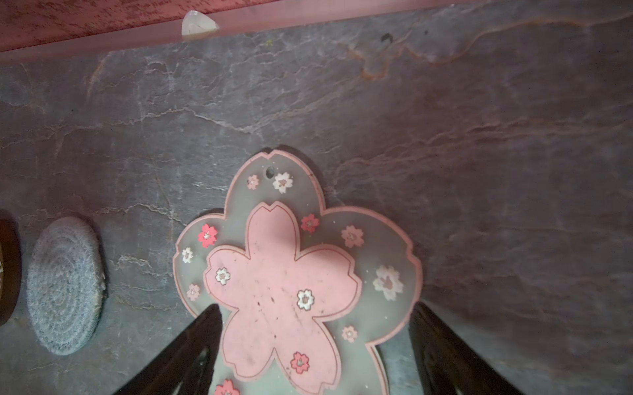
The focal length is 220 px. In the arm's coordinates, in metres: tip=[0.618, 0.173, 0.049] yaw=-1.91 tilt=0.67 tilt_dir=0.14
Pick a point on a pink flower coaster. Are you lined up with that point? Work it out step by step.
Pink flower coaster: at (295, 284)
Going straight down, the gripper lands at: (329, 300)
Gap right in the picture ~ -0.020 m
Gap up in the picture ~ 0.006 m
Picture right, in the arm's axes = (cos(yaw), sin(yaw)) = (cos(-1.91), sin(-1.91)) = (-0.333, -0.943)
Picture up, in the arm's axes = (-sin(yaw), cos(yaw)) = (0.943, -0.333)
Move = gap right * picture right + gap up * picture up = -0.020 * (-0.333, -0.943) + 0.006 * (0.943, -0.333) = (0.012, 0.017) m
Target = tip + move = (0.618, 0.173) + (0.012, 0.017) = (0.630, 0.190) m
Length of the move = sqrt(0.012**2 + 0.017**2) = 0.021 m
Lined up (within 0.02 m)? 0.021 >= 0.02, so no
